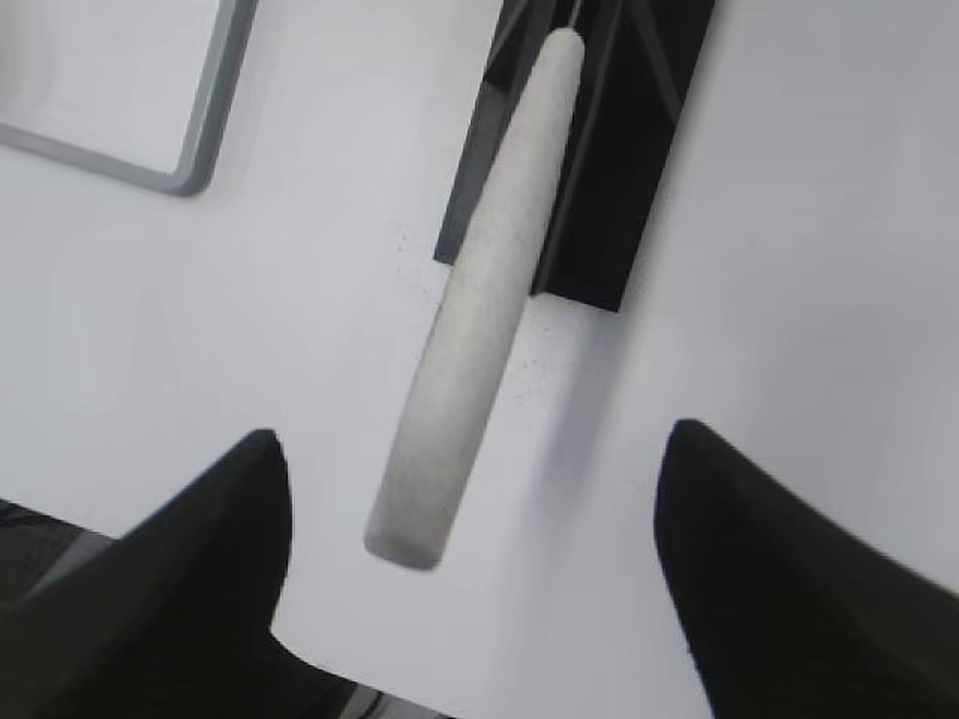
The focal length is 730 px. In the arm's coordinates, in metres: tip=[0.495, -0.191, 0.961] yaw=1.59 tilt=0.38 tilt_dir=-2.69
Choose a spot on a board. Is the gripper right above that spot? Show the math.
Board: at (164, 107)
Spot straight below the gripper: (540, 355)
Error right in the picture ≈ -0.156 m
Error up in the picture ≈ 0.103 m
Picture right, in the arm's axes = (cos(yaw), sin(yaw)) = (cos(1.59), sin(1.59)) = (-0.019, 1.000)
Picture up, in the arm's axes = (-sin(yaw), cos(yaw)) = (-1.000, -0.019)
Move = error right × picture right + error up × picture up = -0.156 × (-0.019, 1.000) + 0.103 × (-1.000, -0.019) = (-0.100, -0.158) m
Goal = tip + move = (0.495, -0.191) + (-0.100, -0.158) = (0.395, -0.349) m
Length of the move = √((-0.100)² + (-0.158)²) = 0.187 m
Lined up (within 0.02 m)? 0.187 ≥ 0.02, so no
